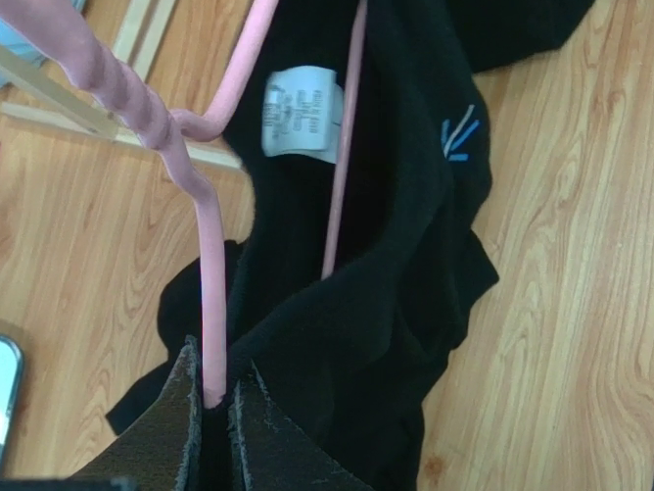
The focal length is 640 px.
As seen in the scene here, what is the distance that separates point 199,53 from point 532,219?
30.3 centimetres

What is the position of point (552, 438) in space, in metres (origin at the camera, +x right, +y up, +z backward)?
(0.134, -0.117, -0.403)

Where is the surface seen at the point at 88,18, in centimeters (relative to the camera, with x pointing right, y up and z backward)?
(-23.0, 21.9, -59.6)

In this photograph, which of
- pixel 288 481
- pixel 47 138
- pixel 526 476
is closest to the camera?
pixel 288 481

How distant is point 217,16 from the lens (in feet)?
1.801

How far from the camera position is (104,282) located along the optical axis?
522 millimetres

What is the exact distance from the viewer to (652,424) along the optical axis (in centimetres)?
39.2

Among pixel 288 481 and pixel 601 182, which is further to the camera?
pixel 601 182

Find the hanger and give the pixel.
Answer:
[213, 282]

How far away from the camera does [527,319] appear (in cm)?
42.4

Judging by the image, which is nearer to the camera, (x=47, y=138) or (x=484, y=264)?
(x=484, y=264)

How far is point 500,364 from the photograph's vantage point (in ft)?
1.380

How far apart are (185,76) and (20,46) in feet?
0.524

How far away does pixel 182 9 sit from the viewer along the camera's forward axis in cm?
56.3

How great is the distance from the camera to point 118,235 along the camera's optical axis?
1.734 ft

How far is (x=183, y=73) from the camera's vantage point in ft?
1.792

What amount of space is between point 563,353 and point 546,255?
6.2cm

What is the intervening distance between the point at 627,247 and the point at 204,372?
0.359 m
